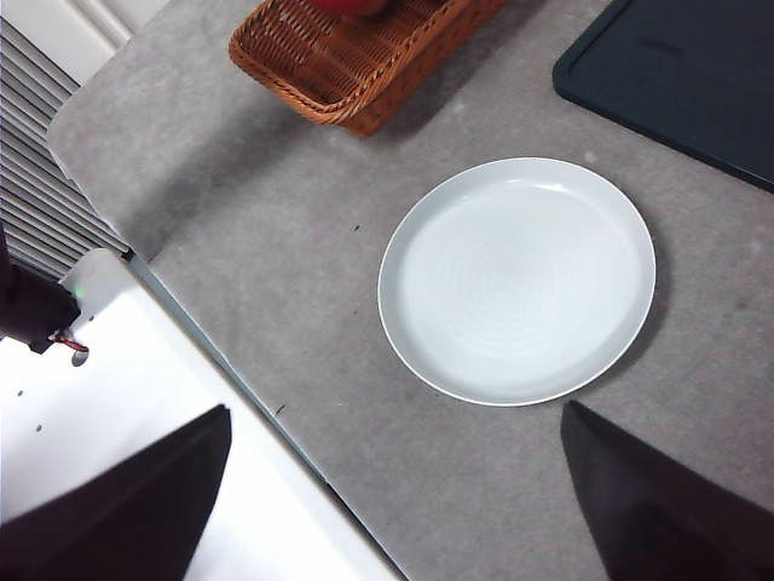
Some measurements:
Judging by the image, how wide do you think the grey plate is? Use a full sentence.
To fit around the grey plate, the fingers should spread 0.185 m.
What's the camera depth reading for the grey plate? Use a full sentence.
The grey plate lies at roughly 0.381 m from the camera.
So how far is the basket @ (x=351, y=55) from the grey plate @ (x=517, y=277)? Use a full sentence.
distance from the basket to the grey plate is roughly 0.298 m
